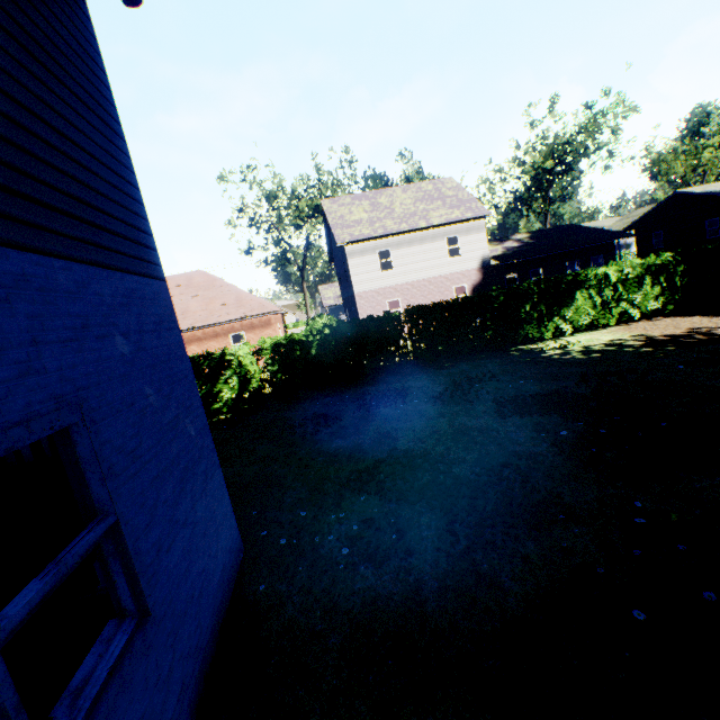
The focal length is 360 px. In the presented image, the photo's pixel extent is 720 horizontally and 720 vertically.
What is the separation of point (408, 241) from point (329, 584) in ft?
79.3

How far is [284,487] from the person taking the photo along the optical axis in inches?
245

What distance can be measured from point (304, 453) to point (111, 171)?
5689mm

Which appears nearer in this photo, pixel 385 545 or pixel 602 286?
pixel 385 545

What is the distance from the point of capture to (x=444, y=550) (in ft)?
13.0

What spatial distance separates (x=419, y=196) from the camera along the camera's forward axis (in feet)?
92.2

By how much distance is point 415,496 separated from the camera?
16.7 ft

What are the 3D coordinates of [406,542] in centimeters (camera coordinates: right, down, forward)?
(54, 213, 420)

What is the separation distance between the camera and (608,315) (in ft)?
43.1

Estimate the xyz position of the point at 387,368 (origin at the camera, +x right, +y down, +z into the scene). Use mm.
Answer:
(1038, 318, 13562)

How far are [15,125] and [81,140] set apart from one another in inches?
33.6

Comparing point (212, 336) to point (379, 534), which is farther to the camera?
point (212, 336)

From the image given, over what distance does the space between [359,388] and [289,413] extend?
2.55 meters

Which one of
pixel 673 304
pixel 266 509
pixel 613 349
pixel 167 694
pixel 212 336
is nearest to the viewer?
pixel 167 694

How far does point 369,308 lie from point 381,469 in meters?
20.1

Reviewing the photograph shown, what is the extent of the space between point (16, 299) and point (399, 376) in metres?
11.3

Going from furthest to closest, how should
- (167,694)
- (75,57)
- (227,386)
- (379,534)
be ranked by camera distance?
(227,386) → (379,534) → (75,57) → (167,694)

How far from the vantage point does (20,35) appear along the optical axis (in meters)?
2.52

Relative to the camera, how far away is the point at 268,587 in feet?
13.0

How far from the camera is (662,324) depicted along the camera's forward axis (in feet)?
40.0

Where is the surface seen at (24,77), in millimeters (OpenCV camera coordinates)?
(-2286, -1926, 2451)

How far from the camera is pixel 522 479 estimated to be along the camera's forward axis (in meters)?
4.84

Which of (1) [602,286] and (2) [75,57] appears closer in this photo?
(2) [75,57]
